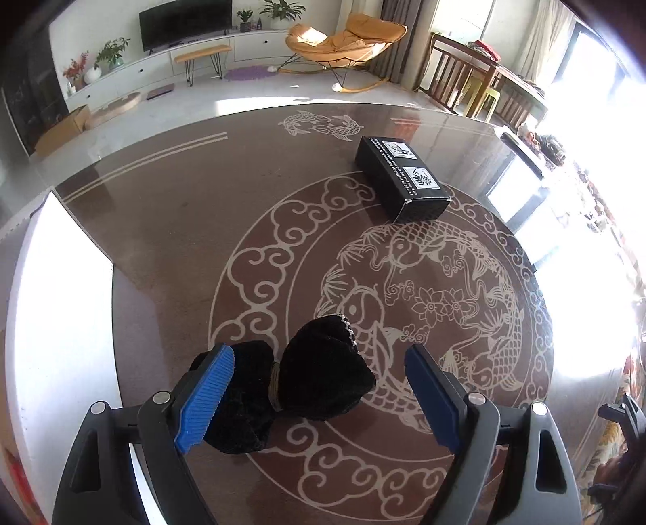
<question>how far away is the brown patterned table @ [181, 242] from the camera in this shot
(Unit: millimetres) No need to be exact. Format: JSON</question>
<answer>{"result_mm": 200}</answer>
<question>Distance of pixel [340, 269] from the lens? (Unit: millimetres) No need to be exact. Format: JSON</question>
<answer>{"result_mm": 200}</answer>
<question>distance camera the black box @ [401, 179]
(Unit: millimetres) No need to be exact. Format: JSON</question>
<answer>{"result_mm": 211}</answer>
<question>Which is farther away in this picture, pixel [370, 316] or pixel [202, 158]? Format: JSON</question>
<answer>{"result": "pixel [202, 158]"}</answer>
